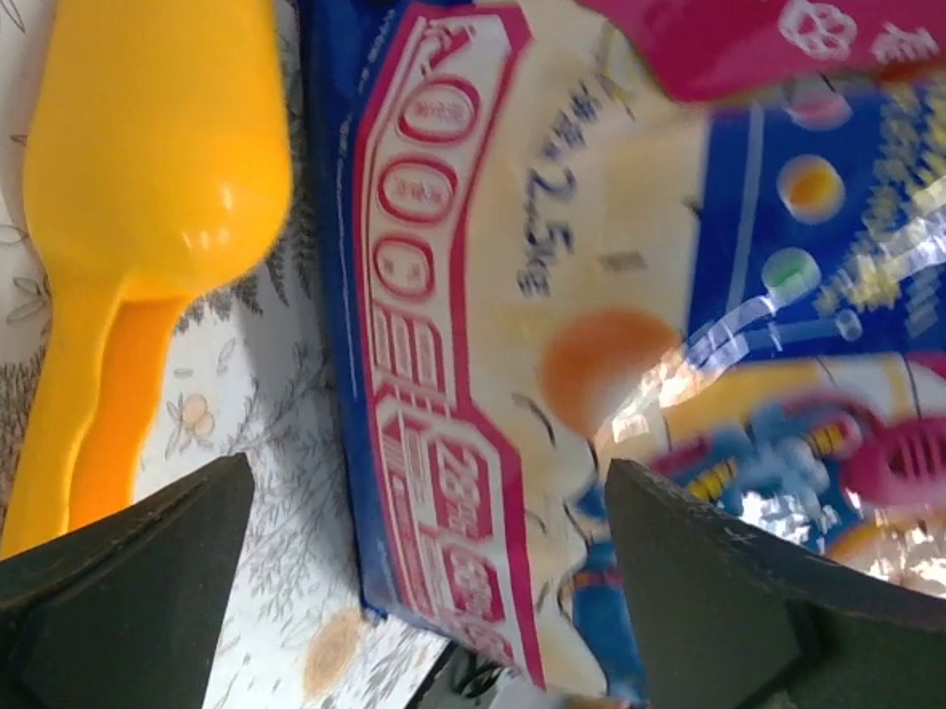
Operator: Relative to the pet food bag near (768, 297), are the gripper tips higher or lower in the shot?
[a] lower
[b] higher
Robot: a
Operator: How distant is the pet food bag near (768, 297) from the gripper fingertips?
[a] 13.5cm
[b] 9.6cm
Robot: b
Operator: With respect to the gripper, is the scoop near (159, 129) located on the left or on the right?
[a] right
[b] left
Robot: b
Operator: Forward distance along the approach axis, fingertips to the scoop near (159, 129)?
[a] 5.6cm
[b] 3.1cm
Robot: a
